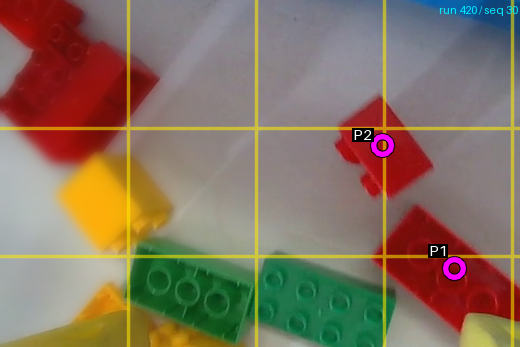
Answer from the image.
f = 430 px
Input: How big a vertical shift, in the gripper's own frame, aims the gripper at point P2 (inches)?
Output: 0.7 inches up
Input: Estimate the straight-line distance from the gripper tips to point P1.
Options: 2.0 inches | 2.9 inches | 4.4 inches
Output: 4.4 inches
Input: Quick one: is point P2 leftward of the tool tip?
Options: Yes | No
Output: No
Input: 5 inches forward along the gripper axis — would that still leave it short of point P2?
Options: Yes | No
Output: No
